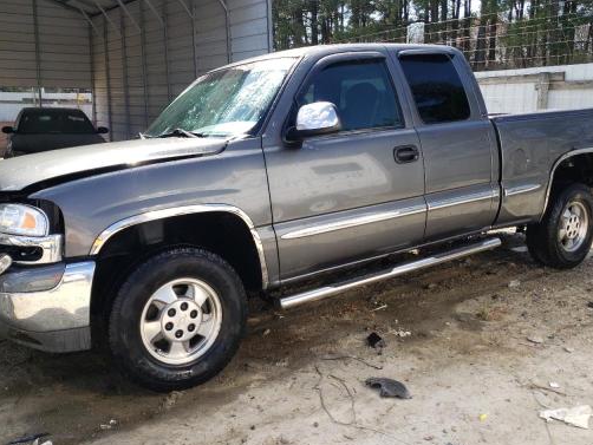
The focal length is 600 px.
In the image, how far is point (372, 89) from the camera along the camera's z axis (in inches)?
179

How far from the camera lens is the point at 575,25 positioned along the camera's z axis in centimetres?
1477

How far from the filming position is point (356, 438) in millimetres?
3172

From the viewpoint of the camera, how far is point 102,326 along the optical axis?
3457 mm

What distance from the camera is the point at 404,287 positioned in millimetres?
5623

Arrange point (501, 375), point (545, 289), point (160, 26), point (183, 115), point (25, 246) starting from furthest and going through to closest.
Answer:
point (160, 26)
point (545, 289)
point (183, 115)
point (501, 375)
point (25, 246)

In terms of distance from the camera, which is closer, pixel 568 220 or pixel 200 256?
pixel 200 256

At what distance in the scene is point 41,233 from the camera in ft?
10.4

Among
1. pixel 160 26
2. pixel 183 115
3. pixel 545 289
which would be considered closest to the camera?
pixel 183 115

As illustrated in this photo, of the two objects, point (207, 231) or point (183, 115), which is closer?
point (207, 231)

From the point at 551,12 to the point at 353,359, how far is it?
15.5 meters

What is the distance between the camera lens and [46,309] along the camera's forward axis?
3167 millimetres

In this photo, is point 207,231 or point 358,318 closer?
point 207,231

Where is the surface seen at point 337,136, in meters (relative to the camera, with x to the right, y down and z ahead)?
(0.28, -0.60, 4.18)

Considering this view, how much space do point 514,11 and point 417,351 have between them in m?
19.0

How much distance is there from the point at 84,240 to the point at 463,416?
2.33 metres

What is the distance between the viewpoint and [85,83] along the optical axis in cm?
2143

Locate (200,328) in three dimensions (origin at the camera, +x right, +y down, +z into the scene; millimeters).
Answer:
(-597, 659, 3690)

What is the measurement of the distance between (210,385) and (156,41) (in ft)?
48.0

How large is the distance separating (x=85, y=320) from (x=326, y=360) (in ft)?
5.46

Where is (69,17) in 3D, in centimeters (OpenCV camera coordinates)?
(-788, -712, 2056)

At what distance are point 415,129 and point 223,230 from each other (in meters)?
1.71

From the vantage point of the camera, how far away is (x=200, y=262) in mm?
3583
